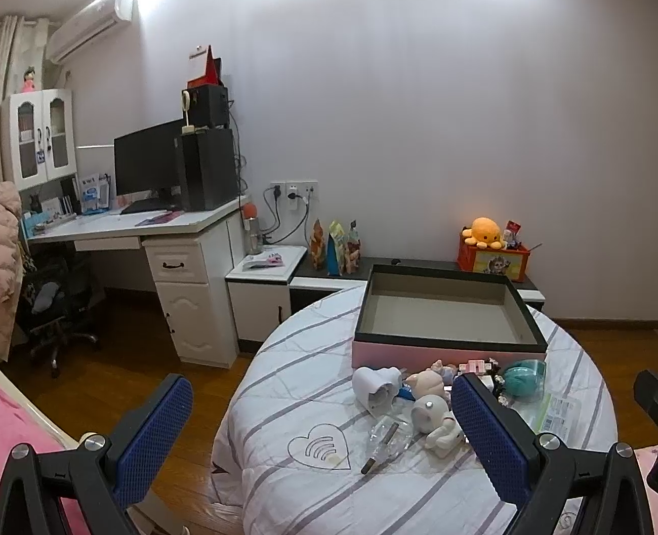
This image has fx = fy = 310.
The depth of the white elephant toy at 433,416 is 0.283 meters.
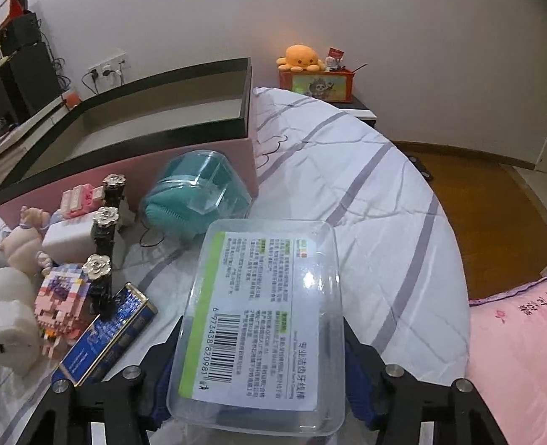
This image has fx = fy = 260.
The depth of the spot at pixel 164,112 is 0.316 meters.
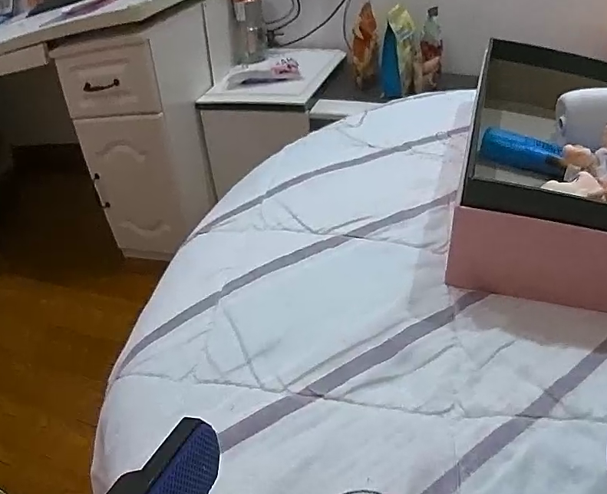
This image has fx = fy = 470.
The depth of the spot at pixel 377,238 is 0.240 meters.
